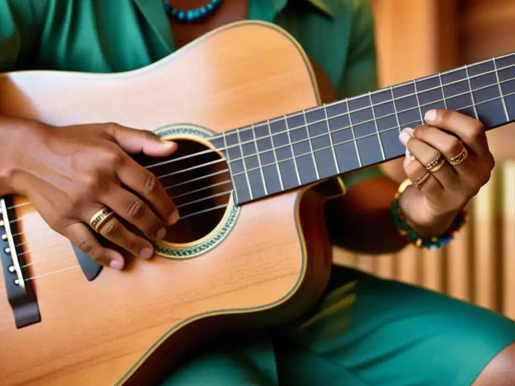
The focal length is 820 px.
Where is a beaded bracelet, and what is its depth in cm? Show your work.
Pixel: (414, 235)
Endpoints: (391, 209), (452, 238)
Apparent span = √((452 − 391)² + (238 − 209)²) = 68 px
Real span ≈ 8.5 cm
Distance = focal length × real span / apparent span = 820 × 8.5 / 68 = 102.5 cm
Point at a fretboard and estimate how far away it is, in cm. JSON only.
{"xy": [375, 125], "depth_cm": 88.2}
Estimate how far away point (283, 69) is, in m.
0.953
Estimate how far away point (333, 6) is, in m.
1.163
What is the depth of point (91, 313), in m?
0.917
